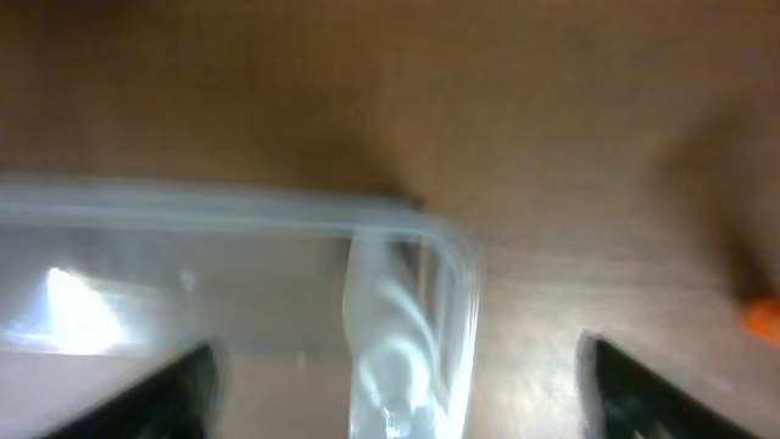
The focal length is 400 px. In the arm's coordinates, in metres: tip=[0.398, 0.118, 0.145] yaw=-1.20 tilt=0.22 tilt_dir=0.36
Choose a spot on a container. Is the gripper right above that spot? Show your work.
Container: pixel (150, 266)
Where the gripper would land: (387, 225)
Gap right in the picture ~ -0.150 m
Gap up in the picture ~ -0.027 m
Picture right, in the arm's axes = (cos(yaw), sin(yaw)) = (cos(-1.20), sin(-1.20)) = (0.362, -0.932)
Picture up, in the arm's axes = (-sin(yaw), cos(yaw)) = (0.932, 0.362)
Move = gap right * picture right + gap up * picture up = -0.150 * (0.362, -0.932) + (-0.027) * (0.932, 0.362) = (-0.079, 0.130) m
Goal = tip + move = (0.398, 0.118) + (-0.079, 0.130) = (0.319, 0.248) m
Distance to move = sqrt((-0.079)**2 + 0.130**2) = 0.152 m
Lined up (within 0.02 m)? 0.152 >= 0.02, so no
